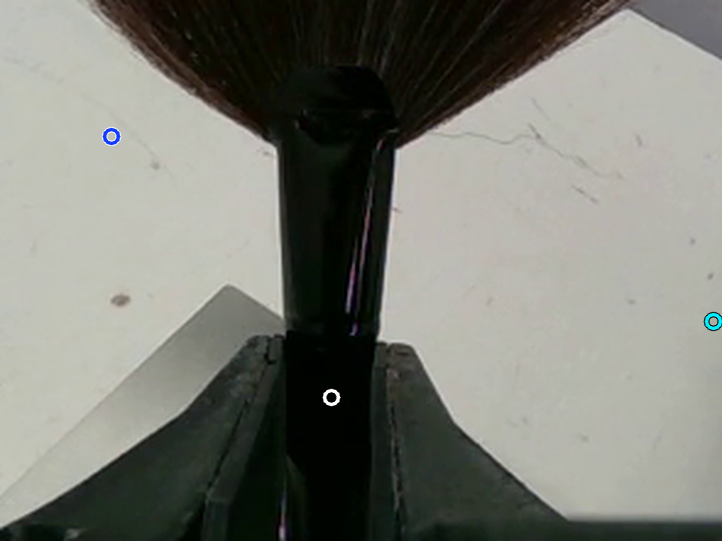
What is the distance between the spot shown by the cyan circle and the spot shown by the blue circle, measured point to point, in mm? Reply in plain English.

Straight-line distance, the spot shown by the cyan circle to the spot shown by the blue circle: 276 mm.

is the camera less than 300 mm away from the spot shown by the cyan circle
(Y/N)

N.

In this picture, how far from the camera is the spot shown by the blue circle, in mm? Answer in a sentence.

Relative to the camera, the spot shown by the blue circle sits at a depth of 409 mm.

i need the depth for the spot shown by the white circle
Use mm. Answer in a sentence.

The depth of the spot shown by the white circle is 134 mm.

